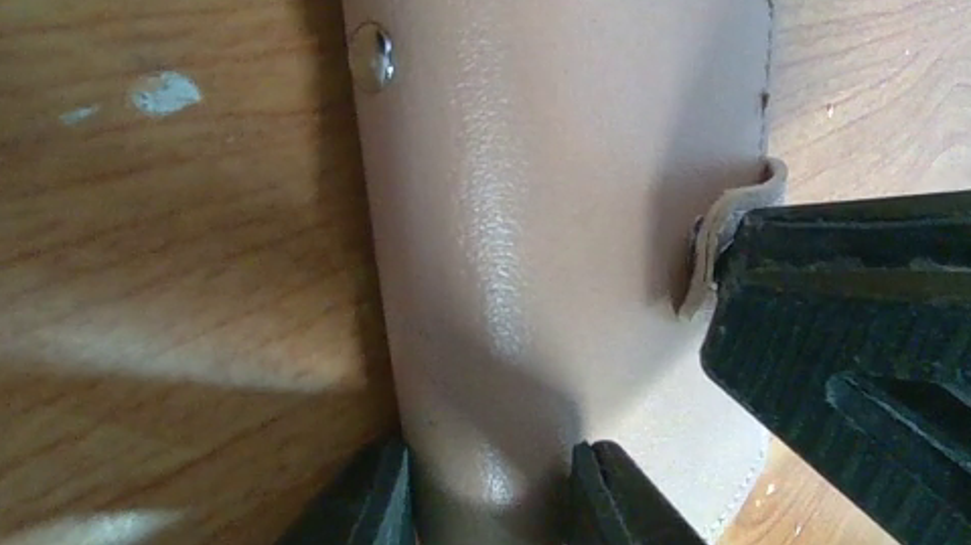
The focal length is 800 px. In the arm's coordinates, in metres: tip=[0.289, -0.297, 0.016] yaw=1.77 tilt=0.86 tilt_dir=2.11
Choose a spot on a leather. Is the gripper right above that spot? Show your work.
Leather: at (572, 13)
Where the gripper would land: (485, 493)
Offset right in the picture ≈ 0.006 m
Offset up in the picture ≈ 0.056 m
Picture right, in the arm's axes = (cos(yaw), sin(yaw)) = (cos(1.77), sin(1.77)) = (-0.198, 0.980)
Picture up, in the arm's axes = (-sin(yaw), cos(yaw)) = (-0.980, -0.198)
Move = offset right × picture right + offset up × picture up = 0.006 × (-0.198, 0.980) + 0.056 × (-0.980, -0.198) = (-0.056, -0.005) m
Target = tip + move = (0.289, -0.297) + (-0.056, -0.005) = (0.233, -0.302) m
Length of the move = √((-0.056)² + (-0.005)²) = 0.056 m
Lined up (within 0.02 m)? 0.056 ≥ 0.02, so no
